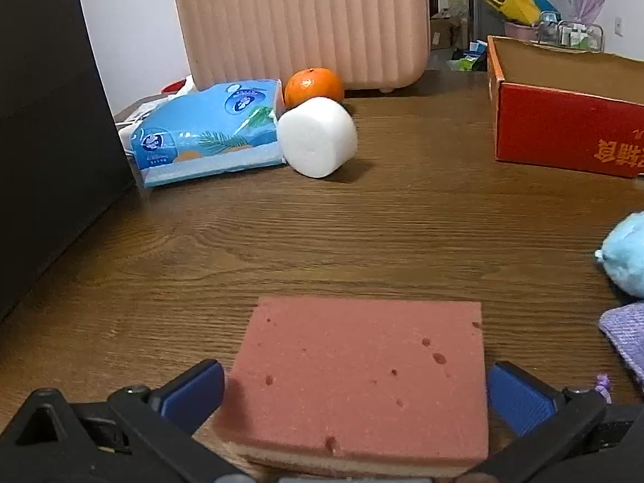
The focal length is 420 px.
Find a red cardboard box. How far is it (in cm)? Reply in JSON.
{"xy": [564, 108], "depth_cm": 27.9}
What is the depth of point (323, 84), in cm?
40.1
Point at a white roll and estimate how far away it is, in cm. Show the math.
Pixel: (318, 133)
Edge pixels: (300, 105), (335, 170)
Apparent span = √((335 − 300)² + (170 − 105)²) = 74 px
Real span ≈ 5.7 cm
Depth = focal length × real span / apparent span = 420 × 5.7 / 74 = 32.4 cm
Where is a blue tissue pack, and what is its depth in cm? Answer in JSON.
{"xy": [222, 128], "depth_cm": 32.0}
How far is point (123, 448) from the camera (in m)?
0.082
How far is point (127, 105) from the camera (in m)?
2.737
